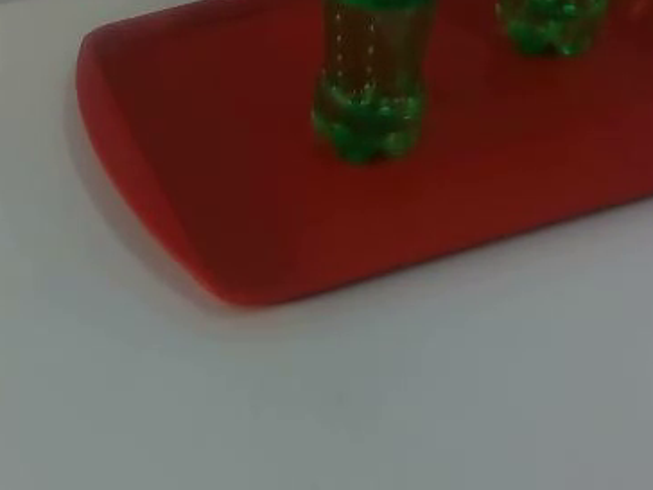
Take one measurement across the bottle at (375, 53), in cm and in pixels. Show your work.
Actual span ≈ 5.0 cm
Edges: (325, 50), (424, 56)
Apparent span = √((424 - 325)² + (56 - 50)²) = 99 px
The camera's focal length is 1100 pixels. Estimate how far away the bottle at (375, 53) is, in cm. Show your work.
Depth = focal length · actual span / apparent span = 1100 · 5.0 / 99 = 55.6 cm
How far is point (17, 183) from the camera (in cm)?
61.2
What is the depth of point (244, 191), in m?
0.59
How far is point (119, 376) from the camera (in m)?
0.52
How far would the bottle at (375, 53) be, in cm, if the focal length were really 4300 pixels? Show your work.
Depth = focal length · actual span / apparent span = 4300 · 5.0 / 99 = 217.2 cm
